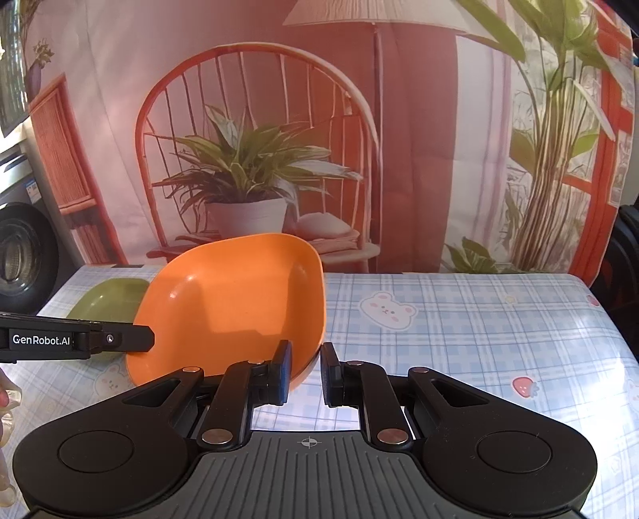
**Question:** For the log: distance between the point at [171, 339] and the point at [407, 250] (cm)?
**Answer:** 42.4

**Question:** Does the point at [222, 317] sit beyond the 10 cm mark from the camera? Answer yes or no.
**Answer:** Yes

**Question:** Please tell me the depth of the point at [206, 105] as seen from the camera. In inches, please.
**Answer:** 14.8

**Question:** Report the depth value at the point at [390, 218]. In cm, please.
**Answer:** 47.1

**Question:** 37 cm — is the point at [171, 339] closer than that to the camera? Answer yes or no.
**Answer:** Yes

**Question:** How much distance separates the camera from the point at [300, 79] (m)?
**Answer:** 0.341

